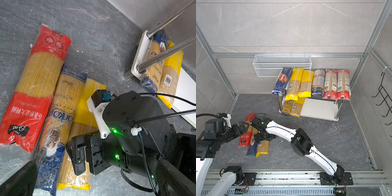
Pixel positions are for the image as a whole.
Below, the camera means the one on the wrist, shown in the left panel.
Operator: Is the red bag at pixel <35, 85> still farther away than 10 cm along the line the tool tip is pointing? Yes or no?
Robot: Yes.
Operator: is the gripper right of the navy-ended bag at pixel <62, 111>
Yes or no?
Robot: Yes.
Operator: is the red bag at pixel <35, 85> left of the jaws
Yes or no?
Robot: Yes.
